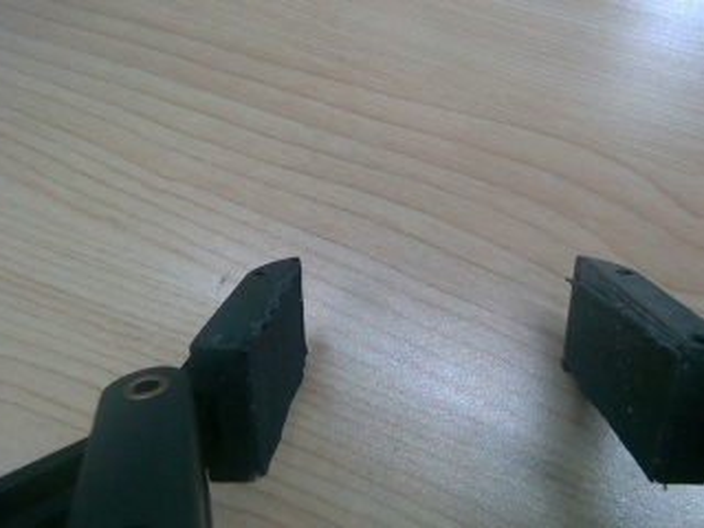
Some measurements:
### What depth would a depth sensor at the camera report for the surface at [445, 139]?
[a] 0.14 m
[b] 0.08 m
a

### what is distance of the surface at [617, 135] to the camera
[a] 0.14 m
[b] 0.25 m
a

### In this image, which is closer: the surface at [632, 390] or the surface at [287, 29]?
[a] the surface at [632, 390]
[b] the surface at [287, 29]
a

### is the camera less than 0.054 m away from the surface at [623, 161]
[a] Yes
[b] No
b

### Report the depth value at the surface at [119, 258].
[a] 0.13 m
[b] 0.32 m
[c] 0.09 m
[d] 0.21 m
a

